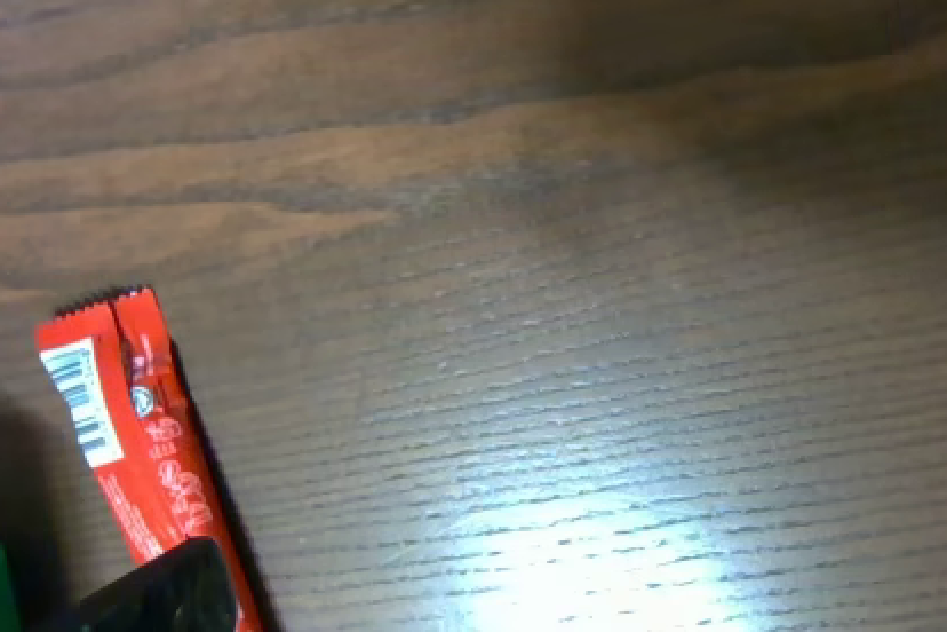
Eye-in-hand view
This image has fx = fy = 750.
Suppose a half-photo thumbnail must exclude the red snack packet seen at (106,356). Which half, left or right, should it show? -> right
Sliding the camera sideways to get the red snack packet seen at (106,356) out of the shot quickest, which way should it move, right or left? -> right
